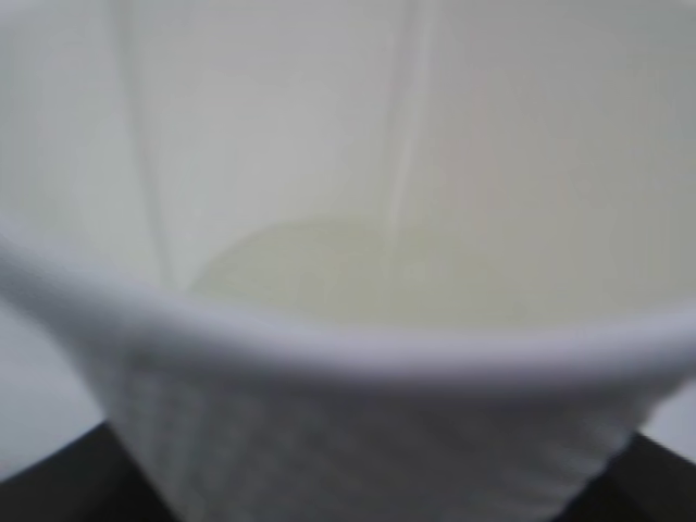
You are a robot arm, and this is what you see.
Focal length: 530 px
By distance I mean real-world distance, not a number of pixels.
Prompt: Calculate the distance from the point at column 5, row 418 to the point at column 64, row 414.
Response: roughly 2.0 cm

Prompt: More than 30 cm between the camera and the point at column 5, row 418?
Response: nope

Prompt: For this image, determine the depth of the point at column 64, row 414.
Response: roughly 20.1 cm

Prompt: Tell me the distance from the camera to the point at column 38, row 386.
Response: roughly 20.9 cm

